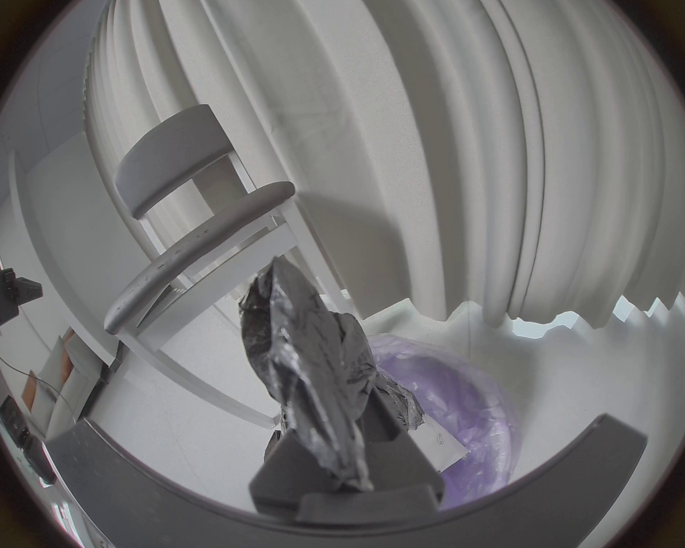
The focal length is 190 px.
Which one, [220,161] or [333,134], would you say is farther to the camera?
[220,161]

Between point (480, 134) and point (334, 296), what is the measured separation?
0.380 m

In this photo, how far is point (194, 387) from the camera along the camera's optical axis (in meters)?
0.261

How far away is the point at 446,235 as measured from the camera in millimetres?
314

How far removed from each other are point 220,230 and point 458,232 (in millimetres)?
403

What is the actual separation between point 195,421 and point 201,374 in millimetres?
222

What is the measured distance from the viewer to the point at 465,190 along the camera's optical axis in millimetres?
288

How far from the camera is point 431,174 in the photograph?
24.5 cm

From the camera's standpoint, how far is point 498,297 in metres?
0.330

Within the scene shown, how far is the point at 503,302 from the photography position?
1.079ft

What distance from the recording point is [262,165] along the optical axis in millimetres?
430

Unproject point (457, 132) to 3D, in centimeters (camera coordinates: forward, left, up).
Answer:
(23.4, -18.8, 23.3)

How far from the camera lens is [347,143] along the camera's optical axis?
313 millimetres

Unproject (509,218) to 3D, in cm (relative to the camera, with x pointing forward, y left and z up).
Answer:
(23.1, -26.5, 8.9)

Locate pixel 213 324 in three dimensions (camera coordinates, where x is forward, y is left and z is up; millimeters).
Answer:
(919, 728, -284)

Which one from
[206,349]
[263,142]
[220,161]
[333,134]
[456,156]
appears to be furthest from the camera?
[206,349]

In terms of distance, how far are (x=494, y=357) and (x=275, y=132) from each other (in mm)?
645

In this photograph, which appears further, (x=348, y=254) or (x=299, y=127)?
(x=348, y=254)

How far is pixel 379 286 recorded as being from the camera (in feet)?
1.655

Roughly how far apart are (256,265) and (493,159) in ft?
1.277

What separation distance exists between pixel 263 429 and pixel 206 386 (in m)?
0.228

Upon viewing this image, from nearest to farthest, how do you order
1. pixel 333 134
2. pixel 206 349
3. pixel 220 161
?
pixel 333 134
pixel 220 161
pixel 206 349

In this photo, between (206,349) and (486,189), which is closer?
(486,189)
